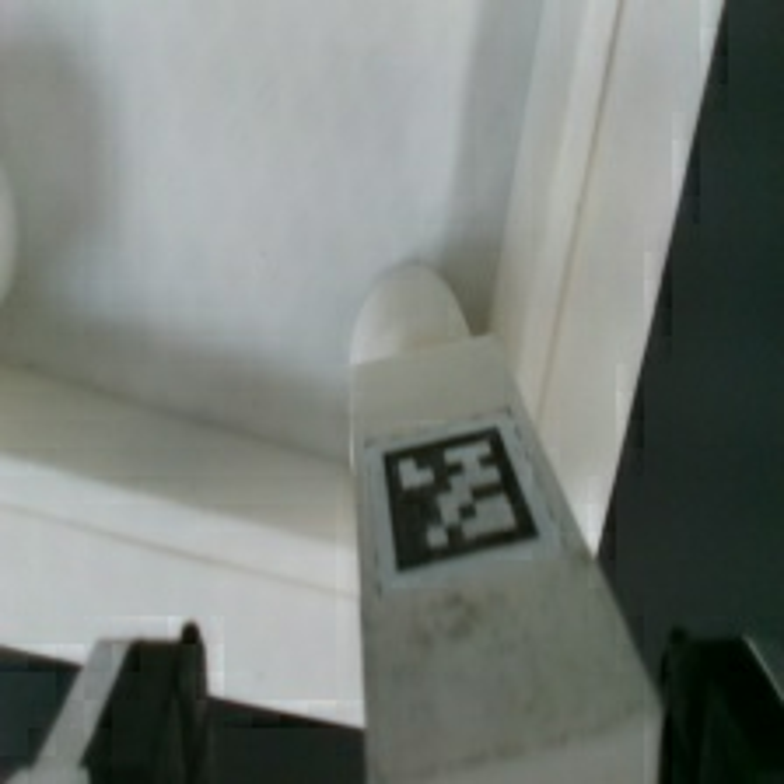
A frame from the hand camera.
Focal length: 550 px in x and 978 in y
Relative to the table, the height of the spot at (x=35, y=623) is 2.5cm.
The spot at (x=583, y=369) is 2.8cm above the table.
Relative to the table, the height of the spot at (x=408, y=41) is 0.0cm.
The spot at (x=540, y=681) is 9.1cm above the table.
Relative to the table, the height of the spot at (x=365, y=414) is 4.7cm.
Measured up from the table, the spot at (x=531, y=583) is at 8.1cm.
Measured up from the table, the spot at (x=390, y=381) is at 4.1cm.
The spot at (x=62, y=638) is 2.5cm above the table.
